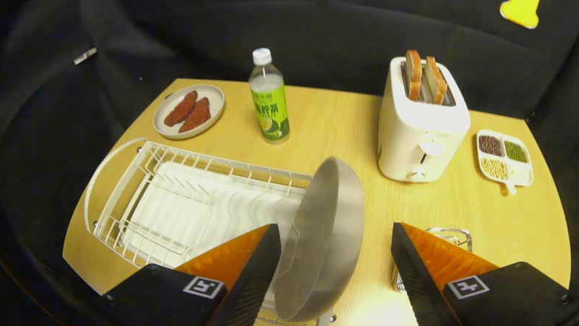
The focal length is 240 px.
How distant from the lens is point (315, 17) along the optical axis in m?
0.463

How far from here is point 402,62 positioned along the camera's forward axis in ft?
1.203

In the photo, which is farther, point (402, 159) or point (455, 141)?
point (402, 159)

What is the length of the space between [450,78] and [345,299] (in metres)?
0.443

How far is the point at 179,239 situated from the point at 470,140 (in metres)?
0.611

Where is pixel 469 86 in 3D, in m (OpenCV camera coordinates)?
(0.516, -0.248, 0.517)

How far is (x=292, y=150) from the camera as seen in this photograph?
458 millimetres

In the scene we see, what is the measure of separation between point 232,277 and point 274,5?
59.6cm

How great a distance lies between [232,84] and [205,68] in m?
0.143

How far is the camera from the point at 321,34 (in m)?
0.499

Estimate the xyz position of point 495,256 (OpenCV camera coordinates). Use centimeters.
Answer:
(31.1, 19.5, 25.2)

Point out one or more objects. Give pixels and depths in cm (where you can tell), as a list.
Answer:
- wooden table [343,124]: 48.6 cm
- small wire basket [452,235]
- white toaster [420,143]: 29.1 cm
- white wire dish rack [160,198]
- green-labelled bottle [268,99]: 38.1 cm
- grey plate [325,242]

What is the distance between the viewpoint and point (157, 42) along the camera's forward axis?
1.965 feet

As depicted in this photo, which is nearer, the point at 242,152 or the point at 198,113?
the point at 242,152

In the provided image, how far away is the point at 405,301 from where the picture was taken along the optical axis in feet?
0.838

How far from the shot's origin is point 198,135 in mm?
508

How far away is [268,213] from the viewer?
364 millimetres

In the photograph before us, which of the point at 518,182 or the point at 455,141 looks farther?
the point at 518,182
